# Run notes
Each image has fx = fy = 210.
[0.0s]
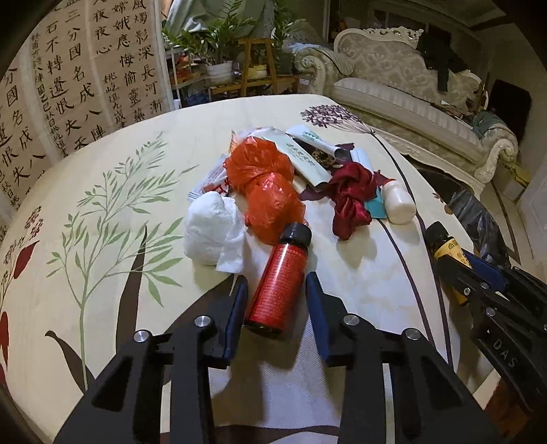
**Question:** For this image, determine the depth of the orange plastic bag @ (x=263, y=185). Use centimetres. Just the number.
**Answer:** 14.0

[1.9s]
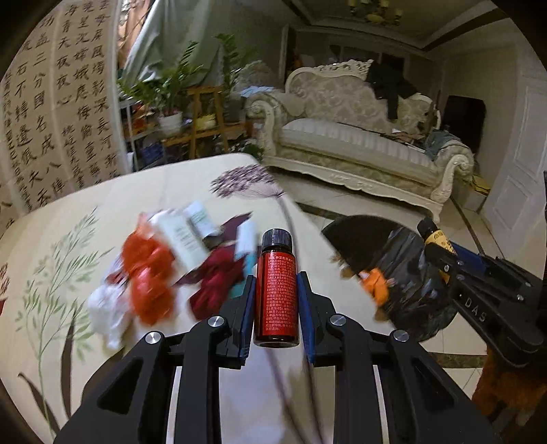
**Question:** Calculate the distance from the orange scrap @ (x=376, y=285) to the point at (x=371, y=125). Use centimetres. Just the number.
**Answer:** 190.6

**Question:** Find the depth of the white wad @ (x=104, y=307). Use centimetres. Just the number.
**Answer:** 11.4

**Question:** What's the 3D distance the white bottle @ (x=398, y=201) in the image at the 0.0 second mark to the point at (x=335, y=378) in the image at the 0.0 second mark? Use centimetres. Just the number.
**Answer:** 13.3

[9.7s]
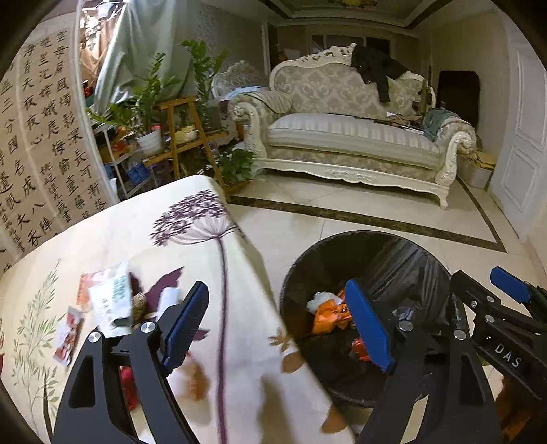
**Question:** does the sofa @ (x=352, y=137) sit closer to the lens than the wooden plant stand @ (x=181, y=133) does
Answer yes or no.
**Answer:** No.

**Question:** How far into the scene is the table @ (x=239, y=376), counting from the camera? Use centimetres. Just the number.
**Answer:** 12.1

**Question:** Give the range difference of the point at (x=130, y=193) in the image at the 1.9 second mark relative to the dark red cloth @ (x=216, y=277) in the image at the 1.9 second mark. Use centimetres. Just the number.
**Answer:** 13.6

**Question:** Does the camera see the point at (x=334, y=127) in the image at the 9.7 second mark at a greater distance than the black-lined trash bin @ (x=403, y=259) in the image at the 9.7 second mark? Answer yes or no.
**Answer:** Yes.

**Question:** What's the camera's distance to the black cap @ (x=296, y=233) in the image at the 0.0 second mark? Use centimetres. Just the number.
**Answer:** 12.5

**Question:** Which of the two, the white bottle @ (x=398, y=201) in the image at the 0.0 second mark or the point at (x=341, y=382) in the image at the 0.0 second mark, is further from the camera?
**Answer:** white bottle @ (x=398, y=201) in the image at the 0.0 second mark

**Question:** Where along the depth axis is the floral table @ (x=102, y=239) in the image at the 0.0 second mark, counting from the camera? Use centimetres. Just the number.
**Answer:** 14.6

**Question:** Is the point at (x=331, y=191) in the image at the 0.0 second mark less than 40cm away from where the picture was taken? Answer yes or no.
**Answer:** Yes.

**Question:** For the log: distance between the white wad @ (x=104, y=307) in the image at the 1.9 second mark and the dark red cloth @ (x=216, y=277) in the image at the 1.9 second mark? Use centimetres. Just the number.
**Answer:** 10.1

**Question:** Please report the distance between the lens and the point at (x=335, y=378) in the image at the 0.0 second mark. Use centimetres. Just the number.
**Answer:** 9.1

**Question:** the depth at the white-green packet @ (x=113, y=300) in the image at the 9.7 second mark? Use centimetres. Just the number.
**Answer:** 13.7

